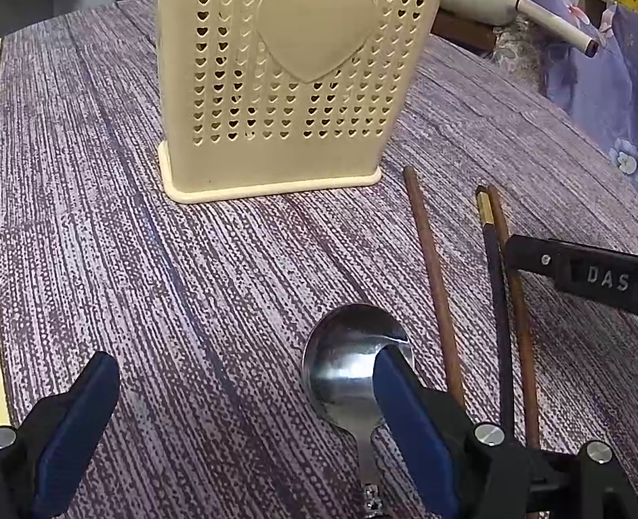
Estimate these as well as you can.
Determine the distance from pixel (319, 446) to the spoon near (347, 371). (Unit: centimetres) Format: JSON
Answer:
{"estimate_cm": 3.0}
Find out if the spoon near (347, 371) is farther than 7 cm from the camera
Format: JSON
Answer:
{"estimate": true}
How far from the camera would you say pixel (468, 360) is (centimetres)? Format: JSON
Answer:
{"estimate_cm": 18.3}
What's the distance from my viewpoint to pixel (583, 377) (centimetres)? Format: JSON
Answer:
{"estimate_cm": 18.8}
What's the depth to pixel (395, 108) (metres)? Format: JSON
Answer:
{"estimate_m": 0.218}
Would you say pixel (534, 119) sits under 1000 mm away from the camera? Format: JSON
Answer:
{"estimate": true}
